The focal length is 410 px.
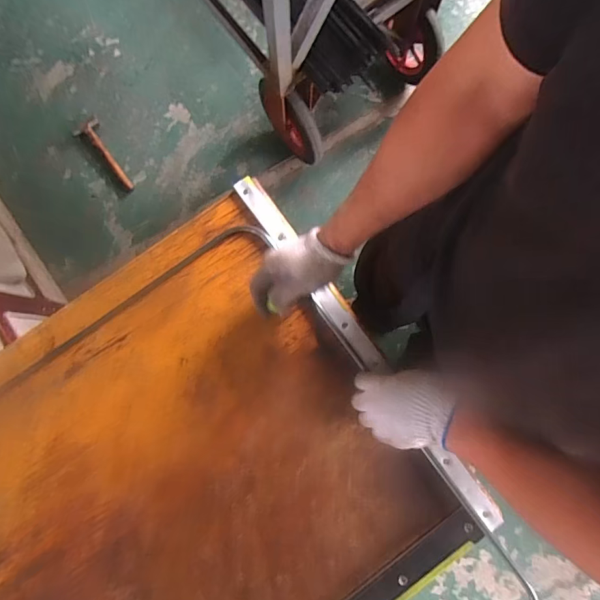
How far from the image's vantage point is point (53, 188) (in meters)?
1.561

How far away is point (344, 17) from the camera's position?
3.469ft

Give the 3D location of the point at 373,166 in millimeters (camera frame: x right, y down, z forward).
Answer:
(79, -143, 433)

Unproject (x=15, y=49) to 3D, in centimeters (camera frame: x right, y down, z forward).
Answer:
(-113.0, -99.3, 159.6)

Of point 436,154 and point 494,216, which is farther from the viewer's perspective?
point 436,154

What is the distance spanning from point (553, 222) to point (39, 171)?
1753mm

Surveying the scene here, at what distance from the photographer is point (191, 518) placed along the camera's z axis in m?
0.603

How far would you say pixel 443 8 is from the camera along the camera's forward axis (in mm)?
1541

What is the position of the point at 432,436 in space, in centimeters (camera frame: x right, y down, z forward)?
(16.5, 17.0, 50.8)

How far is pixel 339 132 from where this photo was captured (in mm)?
1496

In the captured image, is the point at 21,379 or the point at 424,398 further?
the point at 21,379

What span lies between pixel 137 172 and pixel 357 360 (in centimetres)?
122.8

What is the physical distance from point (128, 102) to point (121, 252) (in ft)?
2.006

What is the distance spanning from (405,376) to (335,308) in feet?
0.508

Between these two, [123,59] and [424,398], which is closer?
[424,398]

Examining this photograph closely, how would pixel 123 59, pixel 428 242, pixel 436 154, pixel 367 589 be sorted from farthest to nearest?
pixel 123 59 > pixel 367 589 > pixel 428 242 > pixel 436 154

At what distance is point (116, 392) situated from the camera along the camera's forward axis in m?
0.622

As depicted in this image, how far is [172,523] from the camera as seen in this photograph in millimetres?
601

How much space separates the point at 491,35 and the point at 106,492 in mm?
724

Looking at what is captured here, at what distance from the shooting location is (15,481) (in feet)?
1.994

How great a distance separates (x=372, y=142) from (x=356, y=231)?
1156mm

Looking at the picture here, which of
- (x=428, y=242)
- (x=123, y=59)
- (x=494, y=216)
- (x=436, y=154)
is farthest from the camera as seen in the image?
(x=123, y=59)

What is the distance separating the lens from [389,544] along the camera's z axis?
597mm
